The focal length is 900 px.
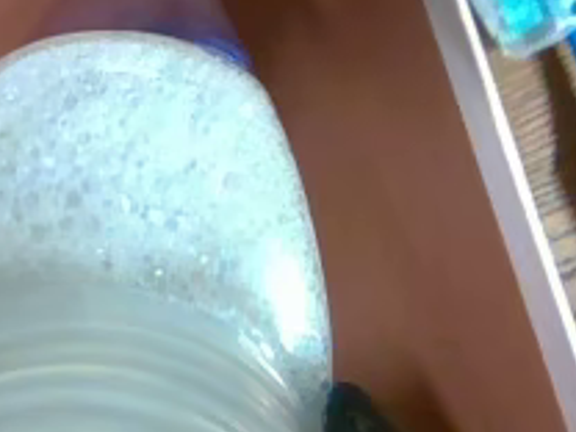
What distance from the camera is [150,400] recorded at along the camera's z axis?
7.5cm

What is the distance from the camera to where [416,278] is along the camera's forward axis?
22.8 cm

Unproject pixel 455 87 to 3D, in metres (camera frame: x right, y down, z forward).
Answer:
(0.025, -0.020, 0.144)

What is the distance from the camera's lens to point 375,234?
231mm

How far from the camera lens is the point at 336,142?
0.225m

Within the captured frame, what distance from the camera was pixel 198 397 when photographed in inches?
3.06

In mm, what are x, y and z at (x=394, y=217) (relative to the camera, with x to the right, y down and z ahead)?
(25, 0, 229)

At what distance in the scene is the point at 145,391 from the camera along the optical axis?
76 mm

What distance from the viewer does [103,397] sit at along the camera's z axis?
7.4 centimetres

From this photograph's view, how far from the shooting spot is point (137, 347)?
7.8cm

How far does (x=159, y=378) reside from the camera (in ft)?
0.253
